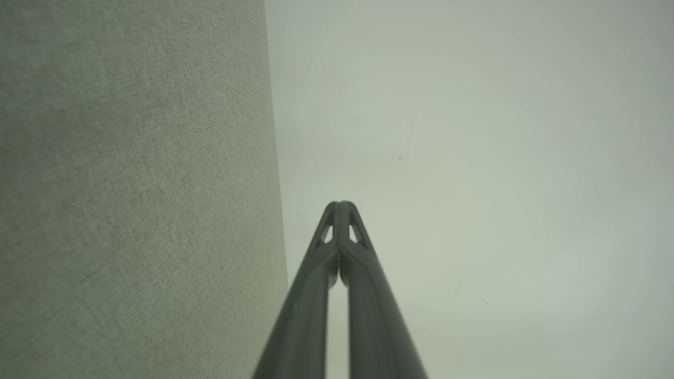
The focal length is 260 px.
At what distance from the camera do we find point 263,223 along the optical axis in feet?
1.109

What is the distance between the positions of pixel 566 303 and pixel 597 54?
2.144 ft

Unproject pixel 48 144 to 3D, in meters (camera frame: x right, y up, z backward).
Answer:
(-0.109, 0.017, -0.090)

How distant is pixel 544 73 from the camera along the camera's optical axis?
0.446m

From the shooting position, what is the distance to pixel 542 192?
1.834 feet

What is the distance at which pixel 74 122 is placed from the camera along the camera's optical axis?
9.7 centimetres

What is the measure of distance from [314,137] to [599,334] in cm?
102.1

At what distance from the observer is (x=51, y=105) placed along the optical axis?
8.9cm

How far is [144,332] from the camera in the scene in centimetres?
14.7

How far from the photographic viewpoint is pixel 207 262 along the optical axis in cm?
20.3

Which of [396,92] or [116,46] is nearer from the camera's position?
[116,46]

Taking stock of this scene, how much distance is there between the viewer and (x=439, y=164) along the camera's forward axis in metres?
0.569

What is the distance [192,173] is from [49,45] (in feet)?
0.319

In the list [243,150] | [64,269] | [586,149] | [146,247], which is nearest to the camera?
[64,269]

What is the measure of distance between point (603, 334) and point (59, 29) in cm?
122.1

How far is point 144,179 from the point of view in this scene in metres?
0.134

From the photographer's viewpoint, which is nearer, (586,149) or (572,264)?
(586,149)

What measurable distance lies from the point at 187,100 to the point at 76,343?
0.446ft

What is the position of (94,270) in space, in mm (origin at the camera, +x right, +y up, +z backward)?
(-111, -37, -114)

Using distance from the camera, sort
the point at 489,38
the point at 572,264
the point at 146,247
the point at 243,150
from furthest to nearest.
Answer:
the point at 572,264, the point at 489,38, the point at 243,150, the point at 146,247

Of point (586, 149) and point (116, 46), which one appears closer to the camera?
point (116, 46)

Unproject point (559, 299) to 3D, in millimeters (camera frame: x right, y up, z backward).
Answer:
(612, -303, -704)

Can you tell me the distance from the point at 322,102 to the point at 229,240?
1.230ft
